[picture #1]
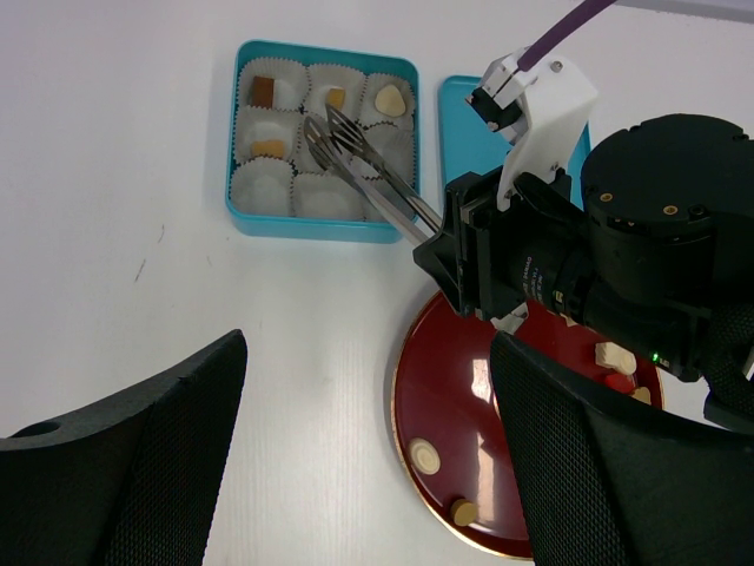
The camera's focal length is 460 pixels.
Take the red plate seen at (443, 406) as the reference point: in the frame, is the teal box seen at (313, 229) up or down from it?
Up

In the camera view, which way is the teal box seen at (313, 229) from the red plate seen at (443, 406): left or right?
Left

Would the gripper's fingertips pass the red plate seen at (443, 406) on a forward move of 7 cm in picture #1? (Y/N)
N

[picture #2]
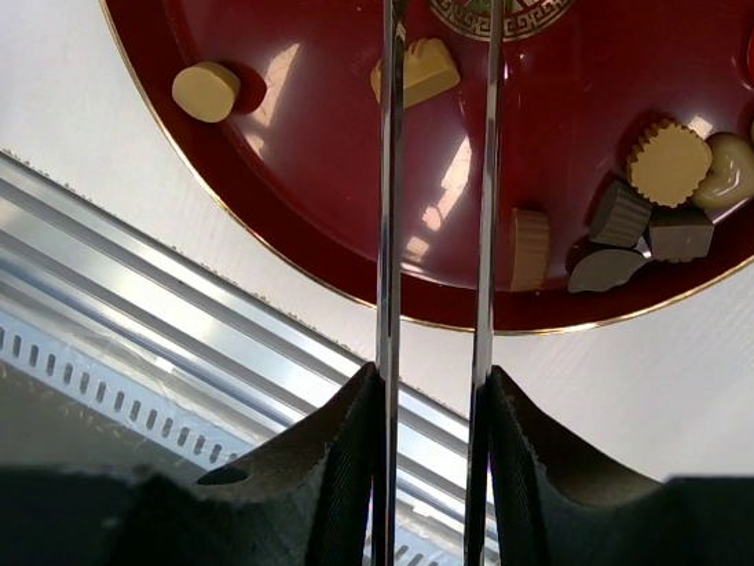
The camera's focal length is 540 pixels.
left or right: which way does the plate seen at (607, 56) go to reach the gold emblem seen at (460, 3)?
Left

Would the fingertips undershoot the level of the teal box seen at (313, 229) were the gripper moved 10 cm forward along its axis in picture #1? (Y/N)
Y

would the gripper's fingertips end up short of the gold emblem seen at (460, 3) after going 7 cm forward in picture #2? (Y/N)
Y

